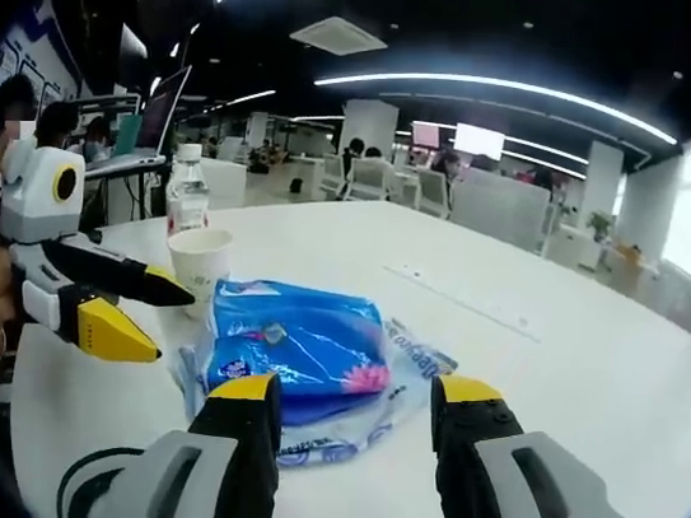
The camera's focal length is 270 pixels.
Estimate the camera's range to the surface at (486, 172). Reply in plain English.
The surface at (486, 172) has a depth from the camera of 1.17 meters.
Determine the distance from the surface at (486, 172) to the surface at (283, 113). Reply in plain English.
In the real scene, the surface at (486, 172) and the surface at (283, 113) are separated by 4.60 meters, point to point.
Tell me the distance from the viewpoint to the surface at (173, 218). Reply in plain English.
Measured from the camera, the surface at (173, 218) is 0.27 meters away.
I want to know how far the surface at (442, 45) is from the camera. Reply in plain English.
The surface at (442, 45) is at a depth of 2.50 meters.
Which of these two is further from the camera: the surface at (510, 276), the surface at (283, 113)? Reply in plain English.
Checking the surface at (510, 276) against the surface at (283, 113), the farther from the camera turns out to be the surface at (283, 113).
